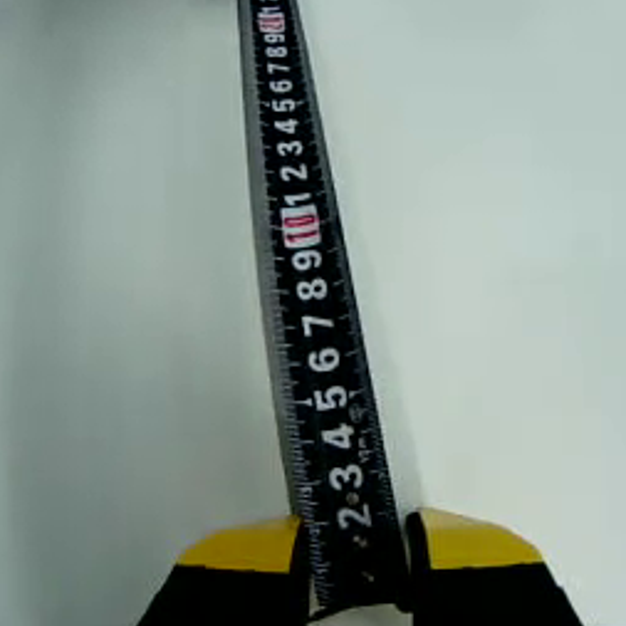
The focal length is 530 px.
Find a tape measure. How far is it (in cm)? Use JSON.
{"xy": [327, 411], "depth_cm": 13.1}
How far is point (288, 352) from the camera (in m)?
0.14
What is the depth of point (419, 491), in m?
0.13
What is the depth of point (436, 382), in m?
0.14
